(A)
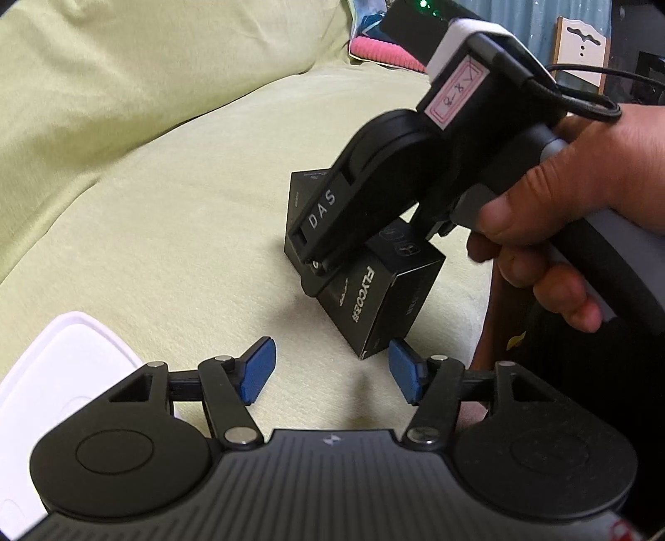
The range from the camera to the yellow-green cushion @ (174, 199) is 37.7 cm.
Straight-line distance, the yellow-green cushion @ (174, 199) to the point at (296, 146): 20.4 cm.
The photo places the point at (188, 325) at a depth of 24.0 cm.
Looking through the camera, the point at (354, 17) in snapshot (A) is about 89.9 cm away.
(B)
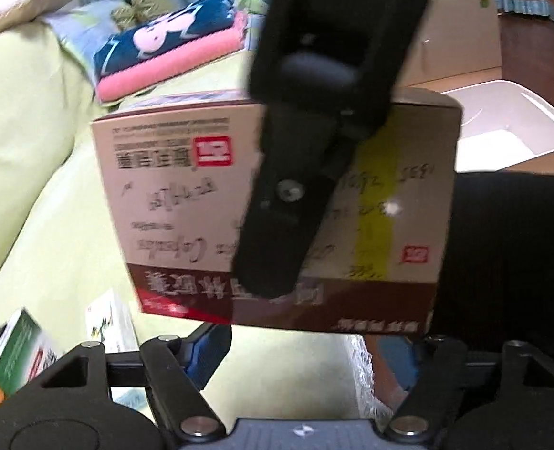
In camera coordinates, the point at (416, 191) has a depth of 8.1 cm.
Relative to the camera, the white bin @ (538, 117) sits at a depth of 49.3 cm.
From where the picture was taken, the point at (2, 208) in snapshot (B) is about 58.4 cm away.
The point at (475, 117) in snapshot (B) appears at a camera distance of 60.5 cm.
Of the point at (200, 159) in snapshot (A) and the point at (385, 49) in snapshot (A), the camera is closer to the point at (200, 159) in snapshot (A).
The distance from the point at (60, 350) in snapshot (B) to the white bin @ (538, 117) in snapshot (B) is 79.0 cm.
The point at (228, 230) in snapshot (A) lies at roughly 33.3 cm from the camera.
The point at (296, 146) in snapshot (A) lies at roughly 46.2 cm from the camera.
